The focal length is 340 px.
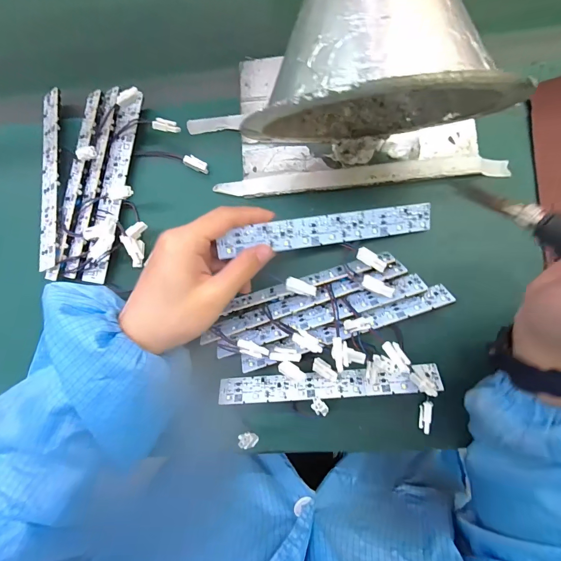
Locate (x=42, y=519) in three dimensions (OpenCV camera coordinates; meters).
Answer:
(-0.177, 0.178, 0.256)

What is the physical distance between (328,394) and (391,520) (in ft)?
0.484

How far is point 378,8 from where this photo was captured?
6.68 inches

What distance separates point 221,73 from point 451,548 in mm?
510

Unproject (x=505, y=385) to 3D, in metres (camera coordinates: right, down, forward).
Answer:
(0.156, 0.073, 0.239)

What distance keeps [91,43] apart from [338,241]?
1.247ft

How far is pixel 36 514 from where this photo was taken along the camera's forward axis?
0.828ft

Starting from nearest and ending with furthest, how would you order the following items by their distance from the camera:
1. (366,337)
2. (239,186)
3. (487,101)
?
(487,101), (366,337), (239,186)

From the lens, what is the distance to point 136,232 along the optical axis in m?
0.320

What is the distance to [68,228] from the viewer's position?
0.335 m

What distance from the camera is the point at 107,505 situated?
0.289 meters

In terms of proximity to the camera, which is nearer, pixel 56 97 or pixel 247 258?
pixel 247 258

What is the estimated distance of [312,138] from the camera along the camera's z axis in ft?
0.989

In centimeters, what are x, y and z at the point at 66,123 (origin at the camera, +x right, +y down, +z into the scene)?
(-22.5, -16.5, 36.1)

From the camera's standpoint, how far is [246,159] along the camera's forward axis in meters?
0.339

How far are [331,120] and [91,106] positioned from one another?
0.241 meters

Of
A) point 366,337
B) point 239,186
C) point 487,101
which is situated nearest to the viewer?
point 487,101

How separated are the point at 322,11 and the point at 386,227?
0.170 m

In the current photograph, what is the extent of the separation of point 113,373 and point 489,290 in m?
0.308

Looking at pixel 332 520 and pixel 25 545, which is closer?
pixel 25 545

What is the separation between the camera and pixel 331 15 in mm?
180

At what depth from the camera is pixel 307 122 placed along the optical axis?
0.937 ft
